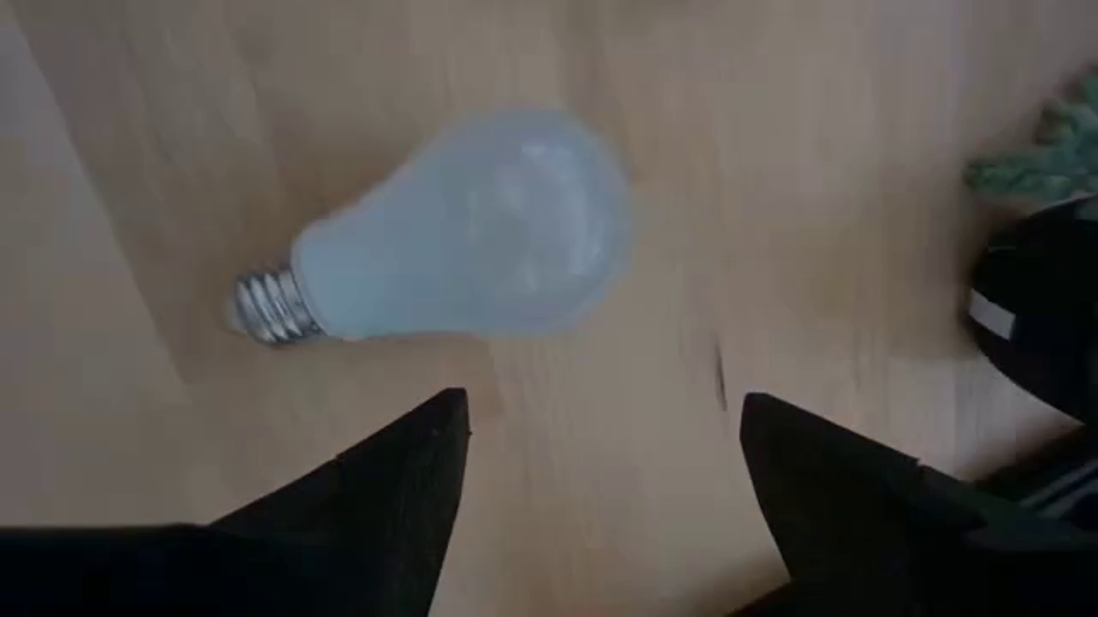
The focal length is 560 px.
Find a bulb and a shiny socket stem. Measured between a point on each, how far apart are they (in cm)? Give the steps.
Bulb: at (477, 247), depth ~ 12.4 cm
Shiny socket stem: at (268, 311), depth ~ 13.7 cm
Offset across the image ~ 5.5 cm
Depth offset = 13.7 - 12.4 = 1.3 cm
Total distance = sqrt(offset across the image**2 + depth offset**2) = sqrt(5.5**2 + 1.3**2) = 5.7 cm
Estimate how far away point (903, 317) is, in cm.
23.9
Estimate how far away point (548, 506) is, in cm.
20.1
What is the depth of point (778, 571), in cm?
24.8
